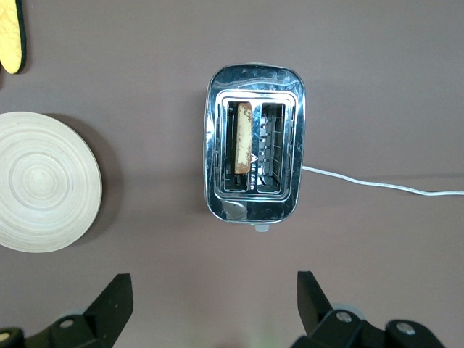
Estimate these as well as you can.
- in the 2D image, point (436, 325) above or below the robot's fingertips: below
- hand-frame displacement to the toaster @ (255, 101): 4.6 cm to the right / 14.0 cm up / 27.6 cm forward
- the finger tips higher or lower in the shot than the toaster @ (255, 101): lower
